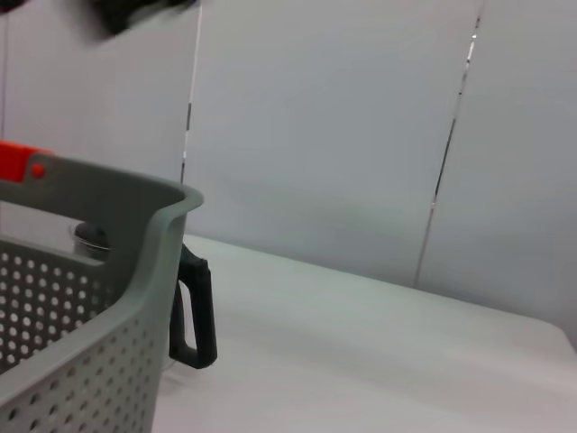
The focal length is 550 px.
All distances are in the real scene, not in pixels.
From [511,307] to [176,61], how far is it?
59.3 cm

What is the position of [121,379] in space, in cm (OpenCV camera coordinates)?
(-7.5, 7.4, 25.6)

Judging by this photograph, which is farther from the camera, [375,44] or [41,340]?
[375,44]

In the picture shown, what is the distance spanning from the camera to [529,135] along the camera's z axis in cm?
74.5

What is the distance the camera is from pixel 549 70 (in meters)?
0.723

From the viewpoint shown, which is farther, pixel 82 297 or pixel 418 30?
pixel 418 30

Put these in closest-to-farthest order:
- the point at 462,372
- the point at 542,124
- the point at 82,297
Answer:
the point at 82,297 → the point at 462,372 → the point at 542,124

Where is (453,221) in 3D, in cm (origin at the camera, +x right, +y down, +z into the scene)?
(24.6, 0.2, 79.5)

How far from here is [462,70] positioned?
749 millimetres

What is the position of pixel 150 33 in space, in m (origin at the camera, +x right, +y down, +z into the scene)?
(-0.165, -0.233, 0.691)

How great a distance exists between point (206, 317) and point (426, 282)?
1.527 ft

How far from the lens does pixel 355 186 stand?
0.817m

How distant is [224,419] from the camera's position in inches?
17.15

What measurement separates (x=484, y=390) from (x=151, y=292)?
1.387 feet

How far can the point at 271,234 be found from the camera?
2.839 feet

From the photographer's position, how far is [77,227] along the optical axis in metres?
0.452

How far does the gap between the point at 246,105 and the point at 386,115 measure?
0.681ft

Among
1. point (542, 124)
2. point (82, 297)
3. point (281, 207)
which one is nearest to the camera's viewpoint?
point (82, 297)

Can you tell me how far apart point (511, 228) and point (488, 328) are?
0.155 metres

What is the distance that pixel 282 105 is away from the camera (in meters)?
0.814

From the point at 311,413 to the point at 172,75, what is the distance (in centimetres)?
51.2

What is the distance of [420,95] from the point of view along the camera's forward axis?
0.767 metres
